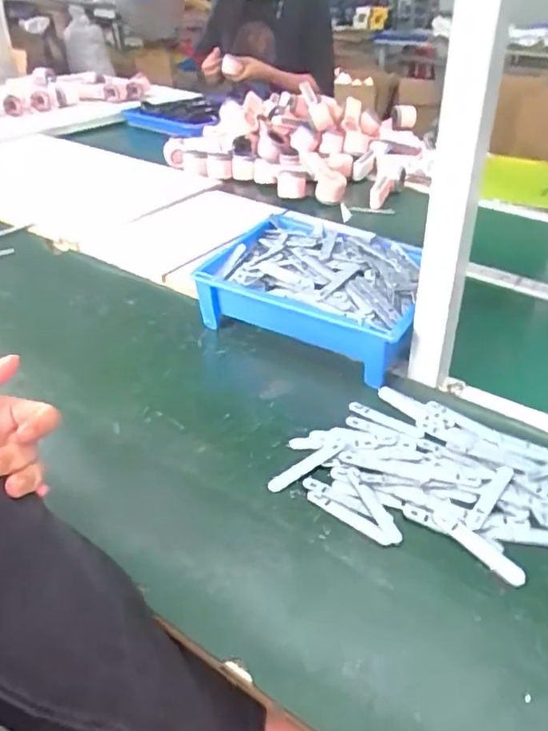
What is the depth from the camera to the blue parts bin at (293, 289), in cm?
81.1
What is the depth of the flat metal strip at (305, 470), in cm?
59.8
